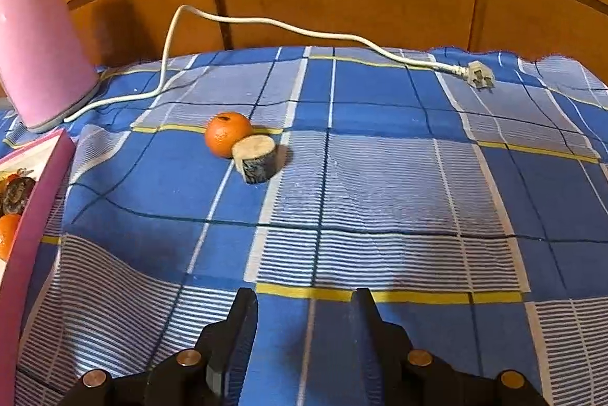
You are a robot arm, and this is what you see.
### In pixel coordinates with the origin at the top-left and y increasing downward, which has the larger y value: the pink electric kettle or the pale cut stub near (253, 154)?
the pale cut stub

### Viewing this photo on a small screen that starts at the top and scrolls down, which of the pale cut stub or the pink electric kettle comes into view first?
the pink electric kettle

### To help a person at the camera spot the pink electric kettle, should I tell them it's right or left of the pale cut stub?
left

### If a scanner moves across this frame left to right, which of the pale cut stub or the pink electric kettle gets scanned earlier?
the pink electric kettle

